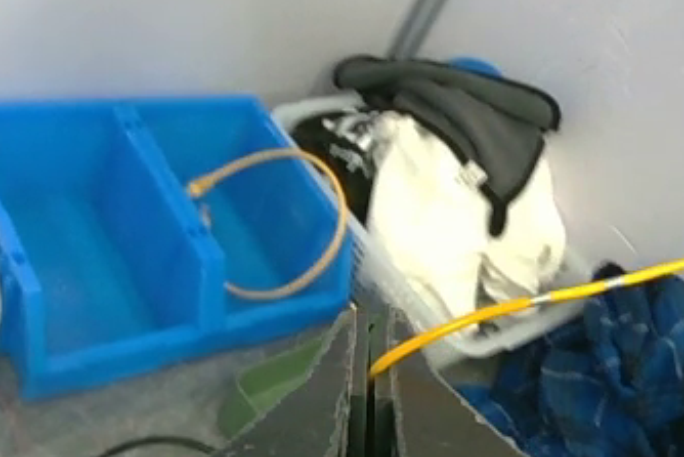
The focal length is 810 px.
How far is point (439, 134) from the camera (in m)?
0.840
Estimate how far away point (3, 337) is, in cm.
61.4
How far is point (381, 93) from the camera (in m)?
0.925
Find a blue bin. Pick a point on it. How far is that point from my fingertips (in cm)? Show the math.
Where the fingertips would meet: pixel (373, 328), depth ≈ 14.9 cm
Blue bin: pixel (113, 267), depth ≈ 74.5 cm
Ahead = object depth − fingertip depth = 74.5 − 14.9 = 59.6 cm
Right of the fingertips ≈ -24.8 cm
Down from the fingertips ≈ 1.8 cm
Straight-line distance = √(ahead² + right² + down²) = √(59.6² + (-24.8)² + 1.8²) = 64.6 cm
